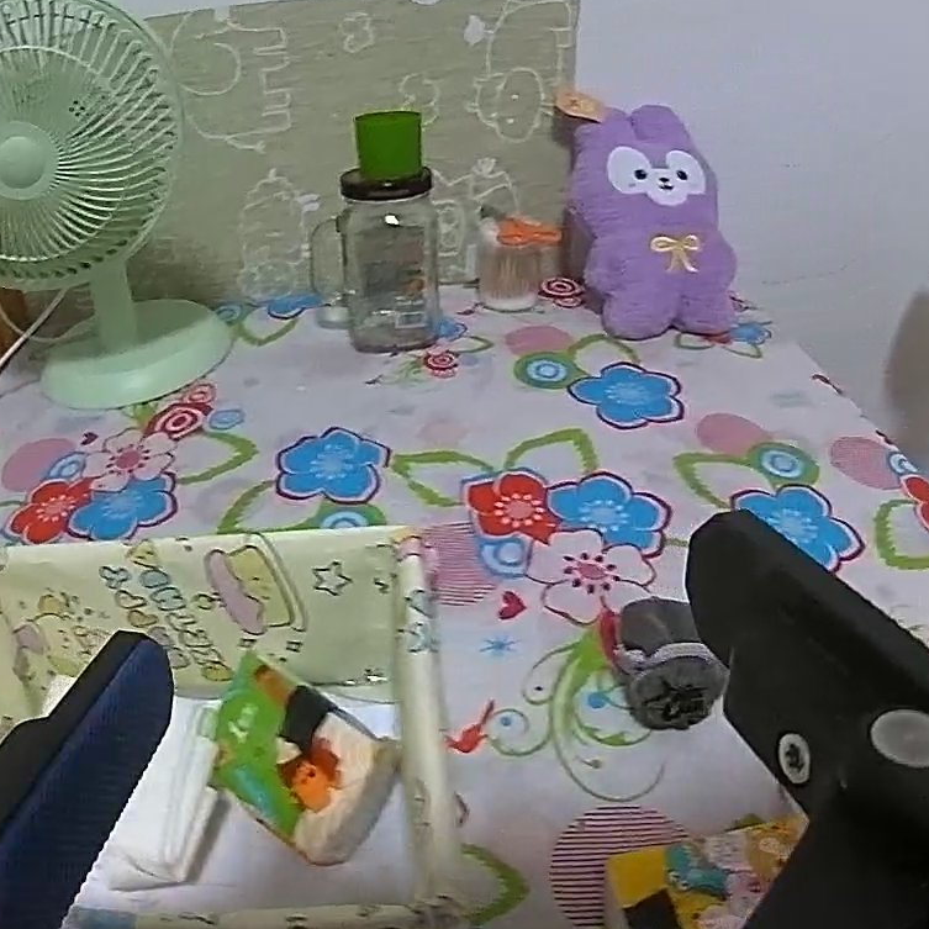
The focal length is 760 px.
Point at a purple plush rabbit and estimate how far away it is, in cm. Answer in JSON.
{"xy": [660, 226], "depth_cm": 61.1}
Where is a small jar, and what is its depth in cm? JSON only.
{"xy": [512, 263], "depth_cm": 65.5}
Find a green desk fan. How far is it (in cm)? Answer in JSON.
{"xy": [43, 177], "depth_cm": 40.7}
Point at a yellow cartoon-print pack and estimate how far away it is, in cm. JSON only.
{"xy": [703, 900], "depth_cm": 21.6}
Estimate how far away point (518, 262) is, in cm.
65.3
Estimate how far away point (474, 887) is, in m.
0.25
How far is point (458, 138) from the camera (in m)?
0.67
